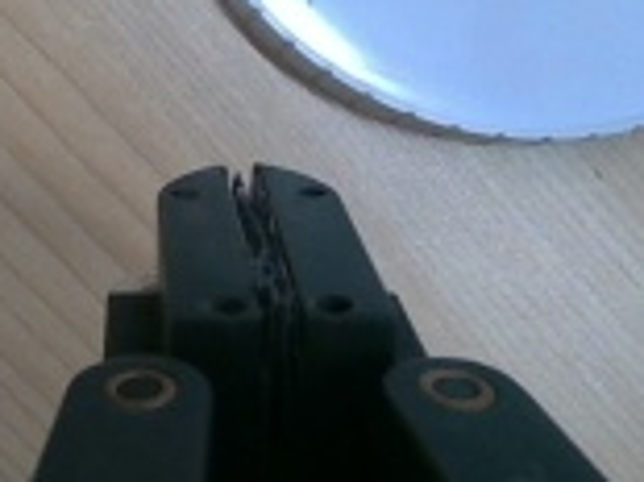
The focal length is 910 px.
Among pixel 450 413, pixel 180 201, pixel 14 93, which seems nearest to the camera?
pixel 450 413

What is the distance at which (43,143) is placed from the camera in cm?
19.9

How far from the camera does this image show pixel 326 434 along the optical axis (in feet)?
0.272

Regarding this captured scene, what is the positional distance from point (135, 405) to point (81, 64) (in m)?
0.145

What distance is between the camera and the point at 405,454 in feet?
0.229

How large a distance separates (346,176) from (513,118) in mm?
38

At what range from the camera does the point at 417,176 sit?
21.4 cm

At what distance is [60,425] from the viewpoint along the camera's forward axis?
0.066 metres

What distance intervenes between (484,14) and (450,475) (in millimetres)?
156

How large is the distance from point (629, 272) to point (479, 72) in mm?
60

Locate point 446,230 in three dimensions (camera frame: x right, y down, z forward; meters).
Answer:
(0.028, -0.003, 0.216)

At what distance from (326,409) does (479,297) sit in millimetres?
141

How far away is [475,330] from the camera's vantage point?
0.219 m

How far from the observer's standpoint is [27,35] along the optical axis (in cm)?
19.7

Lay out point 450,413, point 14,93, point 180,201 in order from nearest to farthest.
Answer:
point 450,413
point 180,201
point 14,93

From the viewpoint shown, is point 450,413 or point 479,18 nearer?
point 450,413

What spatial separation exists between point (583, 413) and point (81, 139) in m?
0.133

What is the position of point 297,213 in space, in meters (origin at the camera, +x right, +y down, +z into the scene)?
(-0.003, -0.003, 0.104)

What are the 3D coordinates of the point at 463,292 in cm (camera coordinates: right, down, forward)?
(3.1, 1.2, 21.8)

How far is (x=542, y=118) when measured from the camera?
8.13 inches

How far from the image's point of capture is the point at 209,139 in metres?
0.206

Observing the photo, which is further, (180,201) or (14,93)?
(14,93)
